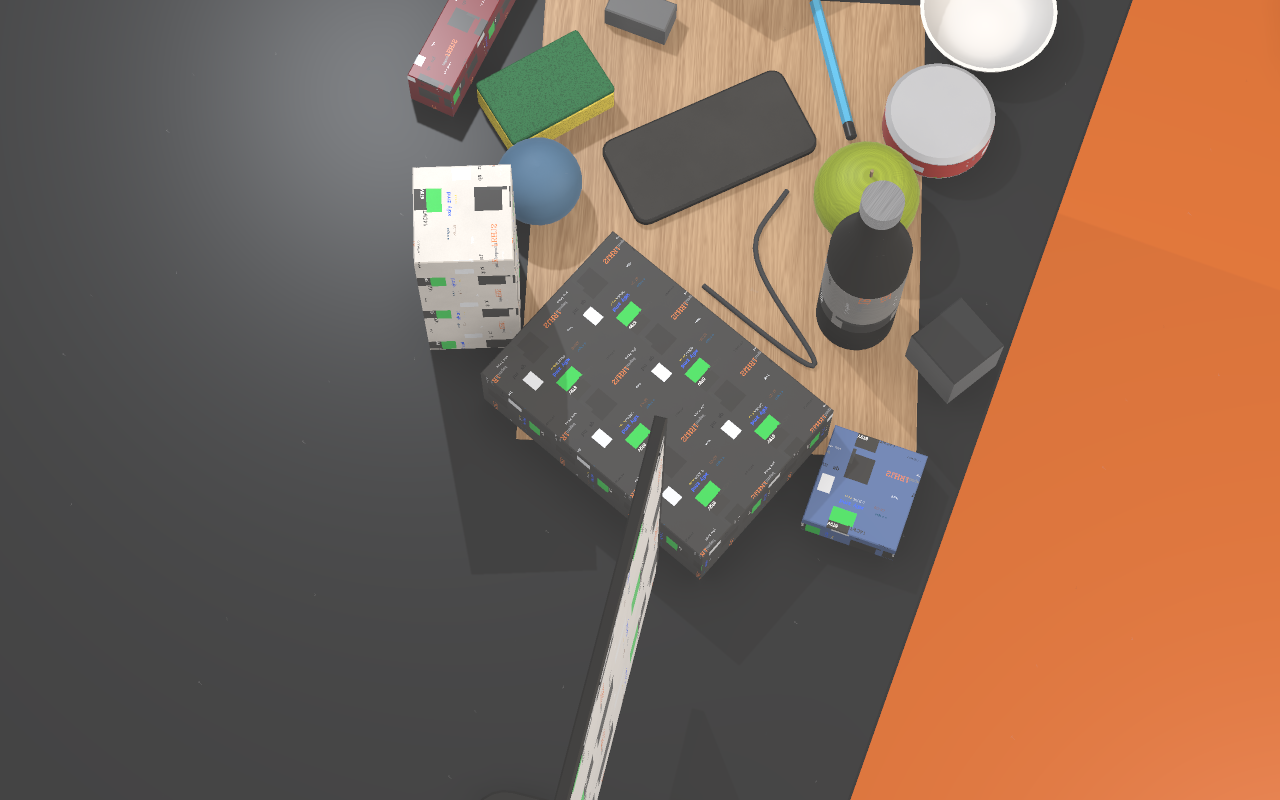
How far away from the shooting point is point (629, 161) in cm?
216.4

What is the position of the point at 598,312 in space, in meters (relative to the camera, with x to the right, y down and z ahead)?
(-0.031, -0.065, 2.067)

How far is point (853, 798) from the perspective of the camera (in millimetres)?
2855

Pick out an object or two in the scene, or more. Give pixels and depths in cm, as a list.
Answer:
- sponge (546,92): 215.3 cm
- cube (954,350): 207.6 cm

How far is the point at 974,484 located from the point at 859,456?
0.907m

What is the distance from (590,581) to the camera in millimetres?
2070

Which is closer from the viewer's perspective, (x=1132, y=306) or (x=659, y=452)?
(x=659, y=452)

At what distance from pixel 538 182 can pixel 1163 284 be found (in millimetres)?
1133

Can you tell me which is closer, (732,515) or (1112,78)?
(732,515)

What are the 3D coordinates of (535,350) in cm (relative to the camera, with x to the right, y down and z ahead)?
(-7.7, -3.6, 205.8)

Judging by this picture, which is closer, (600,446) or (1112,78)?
(600,446)

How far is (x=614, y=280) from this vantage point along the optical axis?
2.075 metres

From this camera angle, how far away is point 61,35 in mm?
2200

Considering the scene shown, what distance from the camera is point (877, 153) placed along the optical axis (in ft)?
6.894

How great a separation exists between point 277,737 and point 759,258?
1.687 ft

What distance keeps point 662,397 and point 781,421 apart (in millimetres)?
89

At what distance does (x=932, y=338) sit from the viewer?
2079 mm

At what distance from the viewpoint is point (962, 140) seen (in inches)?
84.37
